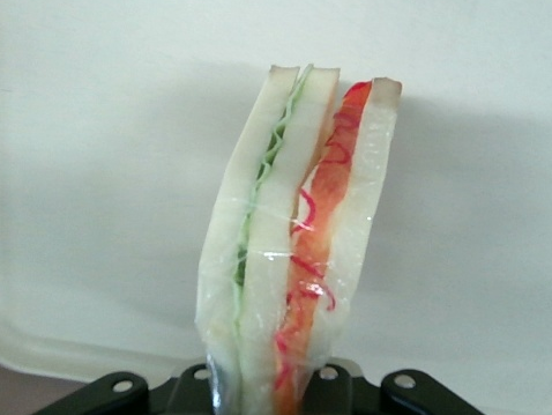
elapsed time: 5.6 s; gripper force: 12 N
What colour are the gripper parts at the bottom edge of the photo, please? Black
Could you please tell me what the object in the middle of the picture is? It is a sandwich wrapped in clear plastic.
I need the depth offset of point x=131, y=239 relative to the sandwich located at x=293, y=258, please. 5.6 inches
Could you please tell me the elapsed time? 5.6 s
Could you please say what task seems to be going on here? Picking up or placing a wrapped sandwich
